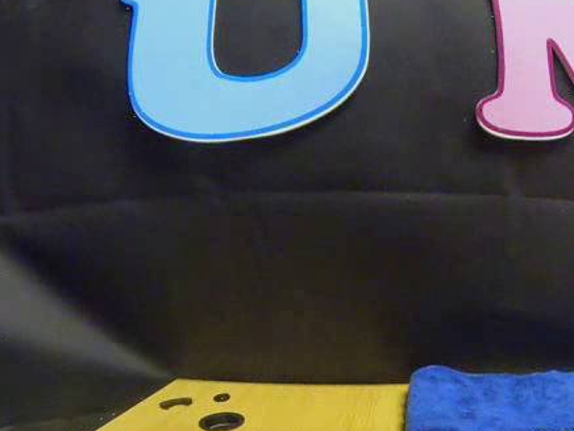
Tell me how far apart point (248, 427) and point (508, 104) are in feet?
1.636

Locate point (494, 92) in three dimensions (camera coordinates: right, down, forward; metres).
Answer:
(0.214, -0.162, 0.399)

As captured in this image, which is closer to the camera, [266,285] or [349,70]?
[349,70]

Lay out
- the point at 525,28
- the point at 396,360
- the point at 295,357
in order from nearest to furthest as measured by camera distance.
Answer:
the point at 525,28 → the point at 396,360 → the point at 295,357

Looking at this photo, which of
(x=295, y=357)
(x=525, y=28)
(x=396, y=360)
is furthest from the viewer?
(x=295, y=357)

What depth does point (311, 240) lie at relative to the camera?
18.15 inches

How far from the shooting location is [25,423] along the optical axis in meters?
0.490

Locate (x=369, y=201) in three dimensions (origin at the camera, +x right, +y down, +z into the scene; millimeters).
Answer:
(86, -19, 438)

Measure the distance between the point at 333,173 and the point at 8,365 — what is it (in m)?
0.572

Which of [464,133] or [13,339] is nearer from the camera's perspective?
[464,133]

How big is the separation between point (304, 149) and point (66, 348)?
18.75 inches

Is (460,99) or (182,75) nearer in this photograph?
(460,99)

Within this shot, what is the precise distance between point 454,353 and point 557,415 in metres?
0.163

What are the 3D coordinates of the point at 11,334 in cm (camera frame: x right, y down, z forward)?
(-43.5, 17.3, 51.8)

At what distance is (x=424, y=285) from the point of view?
1.449ft

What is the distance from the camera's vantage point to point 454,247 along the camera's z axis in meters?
0.425

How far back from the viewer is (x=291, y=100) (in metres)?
0.435

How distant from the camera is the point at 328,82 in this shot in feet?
1.406

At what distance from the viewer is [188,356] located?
55.8 cm

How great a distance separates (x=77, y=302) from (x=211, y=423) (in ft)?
0.932

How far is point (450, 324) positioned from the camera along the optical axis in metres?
0.442

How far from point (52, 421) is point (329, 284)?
0.511 m

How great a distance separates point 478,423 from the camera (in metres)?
0.320
